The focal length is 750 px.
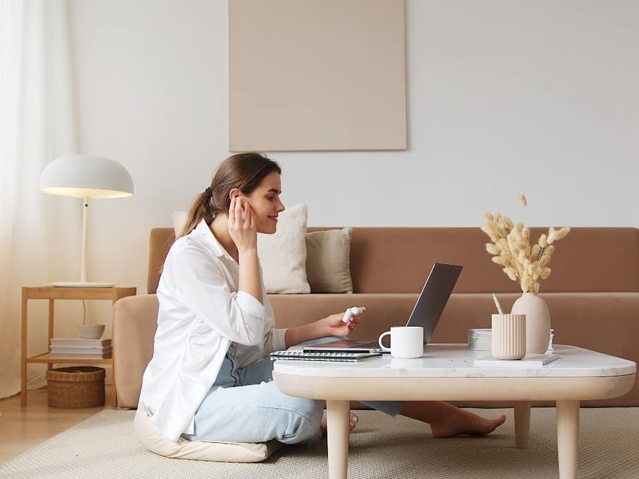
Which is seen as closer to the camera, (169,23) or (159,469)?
(159,469)

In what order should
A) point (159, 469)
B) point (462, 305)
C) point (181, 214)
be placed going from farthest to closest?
point (181, 214) > point (462, 305) > point (159, 469)

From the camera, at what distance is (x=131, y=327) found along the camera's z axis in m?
2.99

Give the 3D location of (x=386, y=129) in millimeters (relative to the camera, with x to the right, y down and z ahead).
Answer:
(357, -586, 3978)

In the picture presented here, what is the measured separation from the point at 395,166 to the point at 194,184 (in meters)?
1.08

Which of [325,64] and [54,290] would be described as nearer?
[54,290]

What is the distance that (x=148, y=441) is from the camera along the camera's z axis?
220 cm

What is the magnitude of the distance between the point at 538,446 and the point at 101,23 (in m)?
3.15

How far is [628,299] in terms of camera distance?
3.08 metres

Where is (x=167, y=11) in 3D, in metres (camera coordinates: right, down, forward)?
(-0.83, -1.24, 4.08)

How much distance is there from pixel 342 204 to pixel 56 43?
1.74 metres

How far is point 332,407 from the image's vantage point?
172cm

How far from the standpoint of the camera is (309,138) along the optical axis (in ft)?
13.1

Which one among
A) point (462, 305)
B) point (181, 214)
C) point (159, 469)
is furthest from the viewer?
point (181, 214)

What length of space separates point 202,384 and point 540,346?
2.98ft

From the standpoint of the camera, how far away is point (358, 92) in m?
3.99

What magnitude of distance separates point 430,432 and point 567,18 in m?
2.53

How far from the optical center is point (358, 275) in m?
3.75

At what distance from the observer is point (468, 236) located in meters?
3.79

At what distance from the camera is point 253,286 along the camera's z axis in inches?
79.8

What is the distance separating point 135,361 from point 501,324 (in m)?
1.72

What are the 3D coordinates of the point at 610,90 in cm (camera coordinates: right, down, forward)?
(154, -79, 398)

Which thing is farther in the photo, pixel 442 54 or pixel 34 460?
pixel 442 54
